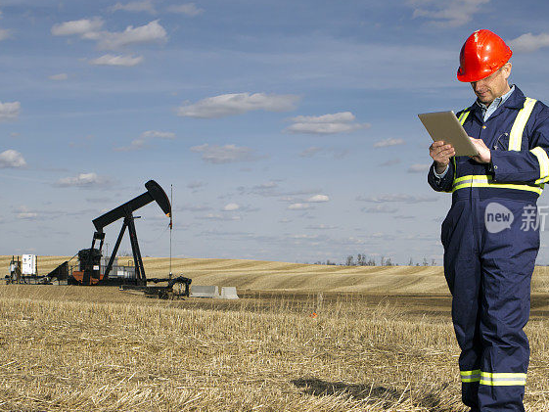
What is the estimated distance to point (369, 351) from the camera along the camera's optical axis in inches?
360

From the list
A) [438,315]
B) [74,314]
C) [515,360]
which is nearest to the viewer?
[515,360]

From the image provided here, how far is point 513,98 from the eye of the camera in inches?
169

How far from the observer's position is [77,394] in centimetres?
510

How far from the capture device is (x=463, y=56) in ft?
14.3

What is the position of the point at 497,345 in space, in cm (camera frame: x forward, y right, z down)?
(401, 126, 79)

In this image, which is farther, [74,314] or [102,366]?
[74,314]

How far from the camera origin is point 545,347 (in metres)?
9.67

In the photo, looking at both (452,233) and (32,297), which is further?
(32,297)

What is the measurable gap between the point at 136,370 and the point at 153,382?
858 millimetres

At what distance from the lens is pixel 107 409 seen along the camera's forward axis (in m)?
4.69

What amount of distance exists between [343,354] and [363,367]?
695 millimetres

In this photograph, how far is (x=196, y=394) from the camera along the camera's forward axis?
16.9ft

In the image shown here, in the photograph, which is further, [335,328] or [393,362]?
[335,328]

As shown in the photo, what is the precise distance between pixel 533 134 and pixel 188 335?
7126 mm

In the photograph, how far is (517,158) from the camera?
4.00 metres

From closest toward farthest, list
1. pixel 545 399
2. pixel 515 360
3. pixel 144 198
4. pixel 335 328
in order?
pixel 515 360, pixel 545 399, pixel 335 328, pixel 144 198

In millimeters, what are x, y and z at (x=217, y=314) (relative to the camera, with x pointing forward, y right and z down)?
(12786, -1000, 1920)

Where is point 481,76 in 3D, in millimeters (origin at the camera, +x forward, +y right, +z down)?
(4285, 1243, -774)

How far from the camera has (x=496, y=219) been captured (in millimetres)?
4055

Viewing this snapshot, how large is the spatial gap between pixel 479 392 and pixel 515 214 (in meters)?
1.04

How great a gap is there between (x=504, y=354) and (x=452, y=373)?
383cm

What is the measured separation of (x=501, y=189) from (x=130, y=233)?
2674 centimetres
